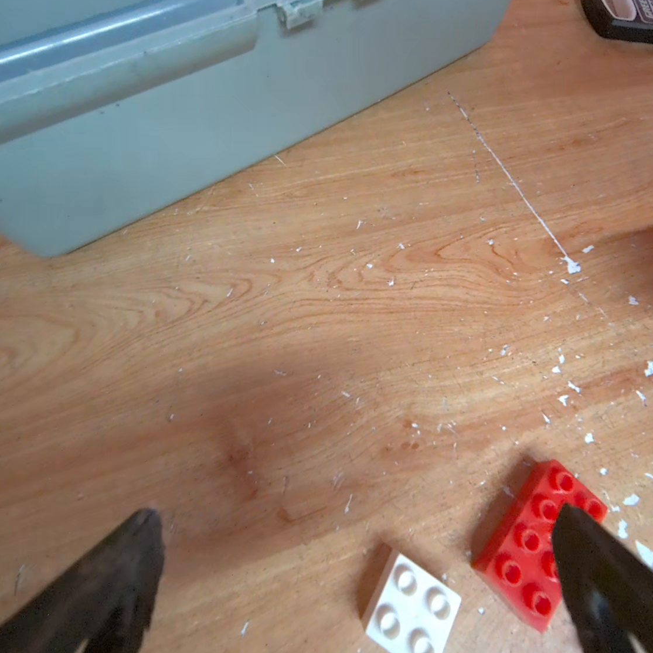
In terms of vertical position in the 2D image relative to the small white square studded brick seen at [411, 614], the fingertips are further up.
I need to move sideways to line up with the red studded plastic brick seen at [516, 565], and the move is 74 millimeters right.
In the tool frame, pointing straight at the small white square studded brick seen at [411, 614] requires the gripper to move down.
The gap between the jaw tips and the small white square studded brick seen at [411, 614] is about 109 millimeters.
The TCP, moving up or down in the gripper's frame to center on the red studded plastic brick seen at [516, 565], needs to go 91 millimeters down.
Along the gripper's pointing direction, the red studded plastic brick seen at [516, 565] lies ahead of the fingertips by 47 millimeters.
